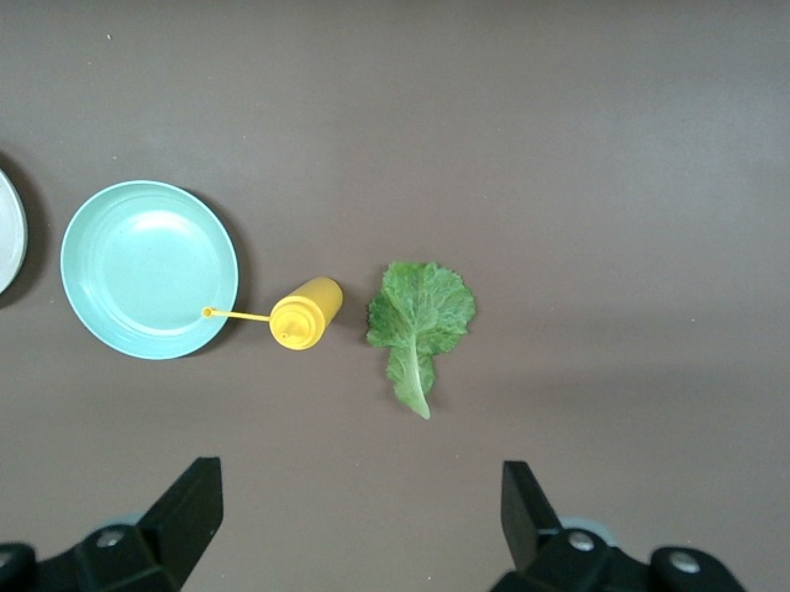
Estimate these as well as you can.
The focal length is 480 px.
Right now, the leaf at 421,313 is 14.5 inches from the gripper tips.
